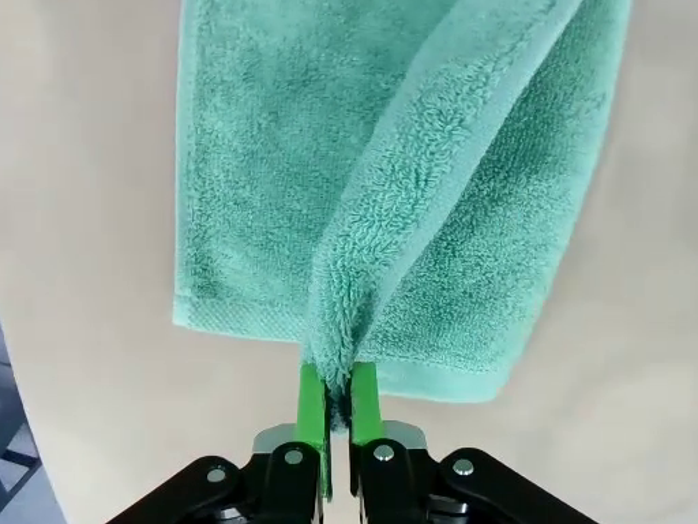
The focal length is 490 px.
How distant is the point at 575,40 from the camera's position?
16.8cm

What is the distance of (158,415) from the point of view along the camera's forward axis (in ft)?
0.863

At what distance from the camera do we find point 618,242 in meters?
0.215

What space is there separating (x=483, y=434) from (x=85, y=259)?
23.4cm

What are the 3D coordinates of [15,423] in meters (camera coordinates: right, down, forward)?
(-1.054, 0.513, 1.259)

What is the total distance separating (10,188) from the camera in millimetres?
209

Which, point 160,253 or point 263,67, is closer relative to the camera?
point 263,67

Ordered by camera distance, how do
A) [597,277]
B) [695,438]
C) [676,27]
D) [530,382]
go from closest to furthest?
[676,27] → [597,277] → [530,382] → [695,438]

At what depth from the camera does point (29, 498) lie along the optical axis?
60.76 inches

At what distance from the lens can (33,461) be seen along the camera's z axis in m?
1.418

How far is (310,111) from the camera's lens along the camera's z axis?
7.55 inches

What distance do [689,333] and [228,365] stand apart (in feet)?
0.848

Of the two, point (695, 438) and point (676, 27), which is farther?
point (695, 438)

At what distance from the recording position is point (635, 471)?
282 millimetres

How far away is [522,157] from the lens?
18.8 cm

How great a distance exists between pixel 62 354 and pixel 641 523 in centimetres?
43.6

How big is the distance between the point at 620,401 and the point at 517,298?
0.374 ft

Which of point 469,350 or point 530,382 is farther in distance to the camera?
point 530,382

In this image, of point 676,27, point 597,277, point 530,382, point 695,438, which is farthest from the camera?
point 695,438

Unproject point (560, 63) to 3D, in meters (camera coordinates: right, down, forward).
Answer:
(0.084, -0.078, 0.172)

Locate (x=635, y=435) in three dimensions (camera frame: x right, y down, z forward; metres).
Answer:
(0.185, 0.111, 0.268)

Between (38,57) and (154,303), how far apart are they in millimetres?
134
